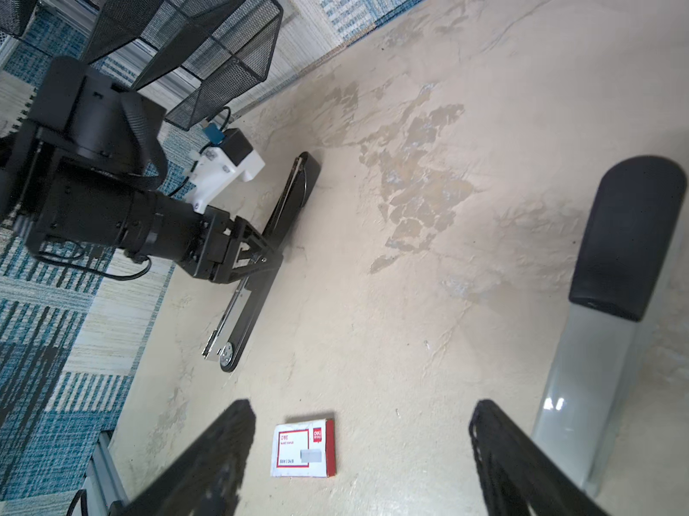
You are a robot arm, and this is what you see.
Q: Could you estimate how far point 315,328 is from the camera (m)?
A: Approx. 0.312 metres.
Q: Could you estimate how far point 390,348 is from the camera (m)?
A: Approx. 0.242 metres.
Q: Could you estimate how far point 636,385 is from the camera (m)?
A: Approx. 0.139 metres.
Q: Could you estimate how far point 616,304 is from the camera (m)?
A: Approx. 0.106 metres.
